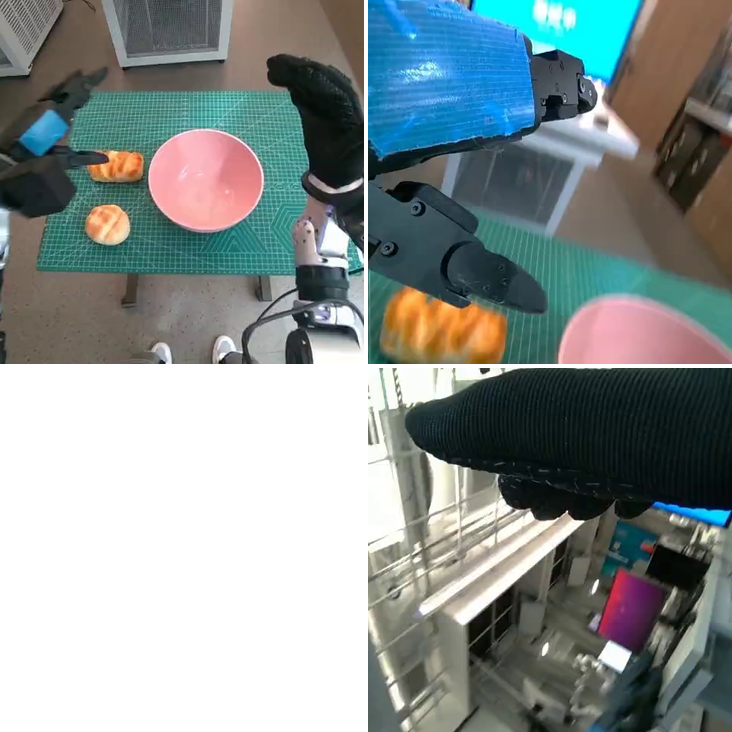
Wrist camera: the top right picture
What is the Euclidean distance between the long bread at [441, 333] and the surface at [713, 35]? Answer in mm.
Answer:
3317 mm
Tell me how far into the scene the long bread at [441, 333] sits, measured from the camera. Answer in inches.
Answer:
I'd estimate 9.4 in.
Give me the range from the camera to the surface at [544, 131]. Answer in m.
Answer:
Depth: 0.960 m.
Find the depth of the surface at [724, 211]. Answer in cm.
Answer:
I'd estimate 202.0 cm.
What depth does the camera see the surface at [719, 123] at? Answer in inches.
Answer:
That's 93.9 in.
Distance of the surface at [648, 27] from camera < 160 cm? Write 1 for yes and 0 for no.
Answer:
0
